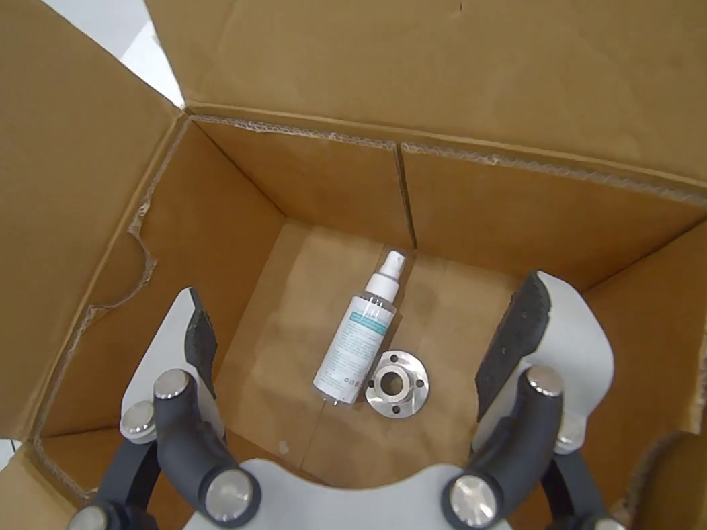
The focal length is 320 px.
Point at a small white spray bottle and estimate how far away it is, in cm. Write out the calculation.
Position in the image: (369, 315)
Edges: (329, 402), (400, 253)
Span in pixels = √((400 − 329)² + (402 − 253)²) = 165 px
Physical span ≈ 13.9 cm
Distance from the camera = focal length × physical span ÷ span in pixels = 320 × 13.9 ÷ 165 = 27.0 cm
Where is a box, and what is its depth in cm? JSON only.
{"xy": [587, 113], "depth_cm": 12.0}
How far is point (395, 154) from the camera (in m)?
0.174
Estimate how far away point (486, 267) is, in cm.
28.2
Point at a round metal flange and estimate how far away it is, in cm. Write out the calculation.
Position in the image: (399, 384)
Edges: (383, 415), (413, 356)
Span in pixels = √((413 − 383)² + (415 − 356)²) = 66 px
Physical span ≈ 5.5 cm
Distance from the camera = focal length × physical span ÷ span in pixels = 320 × 5.5 ÷ 66 = 26.7 cm
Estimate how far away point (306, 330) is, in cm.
31.2
